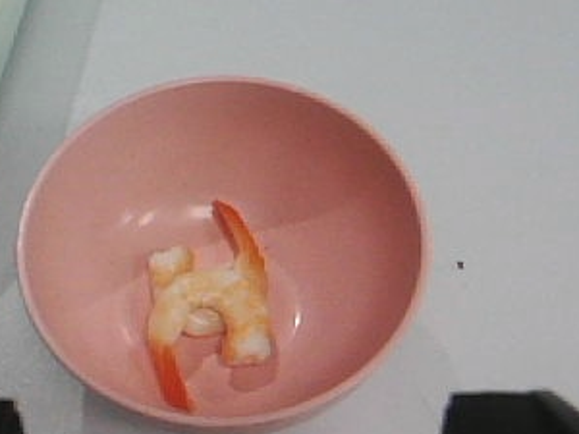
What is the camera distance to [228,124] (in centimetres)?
35.7

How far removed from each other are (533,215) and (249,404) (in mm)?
143

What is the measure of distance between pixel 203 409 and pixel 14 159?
0.466 ft

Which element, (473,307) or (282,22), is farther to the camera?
(282,22)

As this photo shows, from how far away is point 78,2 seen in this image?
0.45 m

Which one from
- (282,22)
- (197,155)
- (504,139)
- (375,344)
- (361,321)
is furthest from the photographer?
(282,22)

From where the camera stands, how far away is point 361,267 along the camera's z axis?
344 mm

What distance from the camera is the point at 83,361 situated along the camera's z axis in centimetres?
30.8

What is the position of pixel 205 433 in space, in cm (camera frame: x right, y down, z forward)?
(-2.5, 6.5, 28.7)

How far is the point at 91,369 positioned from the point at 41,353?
0.155 ft

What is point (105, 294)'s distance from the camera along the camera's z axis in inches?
13.52

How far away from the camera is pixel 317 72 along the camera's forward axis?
43.1 cm

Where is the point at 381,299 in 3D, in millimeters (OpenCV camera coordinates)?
(31, 28, 328)

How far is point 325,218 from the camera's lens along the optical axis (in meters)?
0.36

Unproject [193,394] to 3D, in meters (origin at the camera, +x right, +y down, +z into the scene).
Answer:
(-0.034, 0.062, 0.333)

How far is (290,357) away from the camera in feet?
1.12

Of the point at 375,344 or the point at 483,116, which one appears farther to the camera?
the point at 483,116

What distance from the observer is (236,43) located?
438 millimetres

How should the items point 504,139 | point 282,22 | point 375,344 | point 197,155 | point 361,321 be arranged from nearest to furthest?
point 375,344 < point 361,321 < point 197,155 < point 504,139 < point 282,22

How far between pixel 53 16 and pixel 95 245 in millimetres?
150

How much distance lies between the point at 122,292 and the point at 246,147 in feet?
0.24

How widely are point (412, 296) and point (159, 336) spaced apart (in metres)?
0.09
